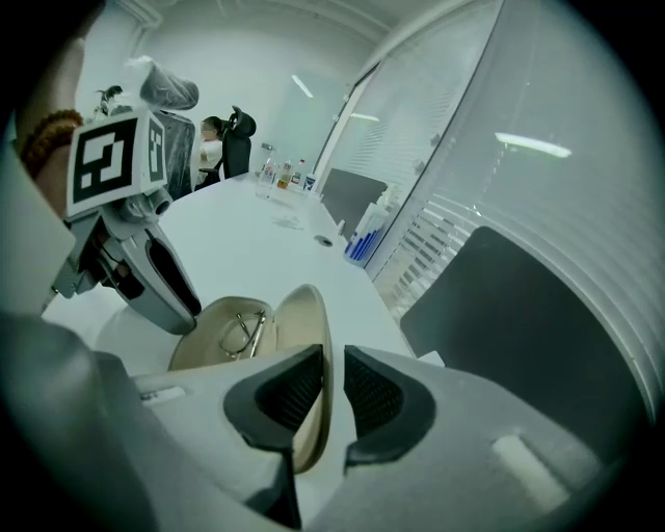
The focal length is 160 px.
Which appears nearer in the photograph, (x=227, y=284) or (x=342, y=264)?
(x=227, y=284)

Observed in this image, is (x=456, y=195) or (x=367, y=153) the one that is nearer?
(x=456, y=195)

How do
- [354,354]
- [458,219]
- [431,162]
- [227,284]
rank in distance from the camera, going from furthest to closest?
[431,162]
[458,219]
[227,284]
[354,354]

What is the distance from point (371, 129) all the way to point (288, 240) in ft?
2.706

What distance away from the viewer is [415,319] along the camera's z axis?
270 millimetres

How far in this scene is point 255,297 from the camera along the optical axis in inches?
9.24

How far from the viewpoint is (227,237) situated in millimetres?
323

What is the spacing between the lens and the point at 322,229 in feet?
2.100

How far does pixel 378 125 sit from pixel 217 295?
0.987 metres

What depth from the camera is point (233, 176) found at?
0.794 m

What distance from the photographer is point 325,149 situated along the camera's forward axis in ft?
6.285

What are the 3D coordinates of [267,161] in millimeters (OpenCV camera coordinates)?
(-282, -454, 580)

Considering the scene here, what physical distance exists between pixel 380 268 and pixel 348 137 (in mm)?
1160

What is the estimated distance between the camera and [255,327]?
0.580 ft

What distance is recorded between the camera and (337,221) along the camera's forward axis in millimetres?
753

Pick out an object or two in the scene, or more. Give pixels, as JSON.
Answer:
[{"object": "person", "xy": [218, 145]}]

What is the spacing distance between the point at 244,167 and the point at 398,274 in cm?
125.5

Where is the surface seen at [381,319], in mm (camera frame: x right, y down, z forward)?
(109, 119, 329)
